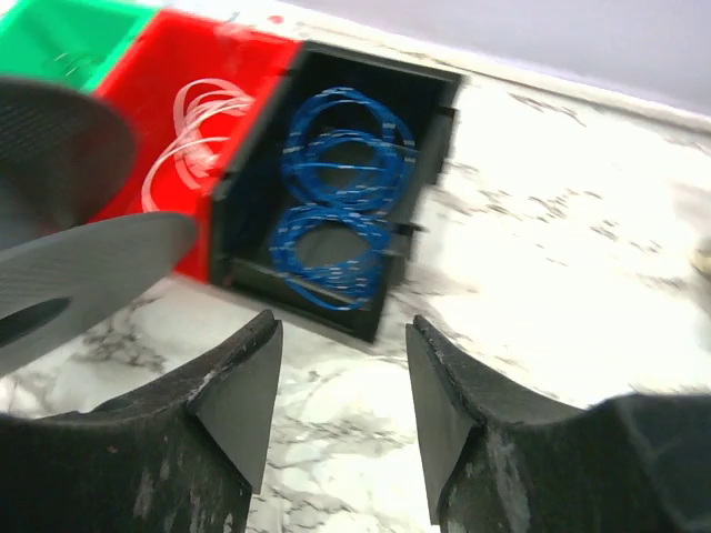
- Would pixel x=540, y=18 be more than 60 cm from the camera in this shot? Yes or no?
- no
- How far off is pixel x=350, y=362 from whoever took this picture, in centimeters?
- Estimated at 29.4 cm.
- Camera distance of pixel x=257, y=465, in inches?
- 4.6 in, roughly.
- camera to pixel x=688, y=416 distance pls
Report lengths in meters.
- Depth: 0.033 m.
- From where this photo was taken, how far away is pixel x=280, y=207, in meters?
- That's 0.330 m.
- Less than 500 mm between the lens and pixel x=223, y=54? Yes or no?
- yes
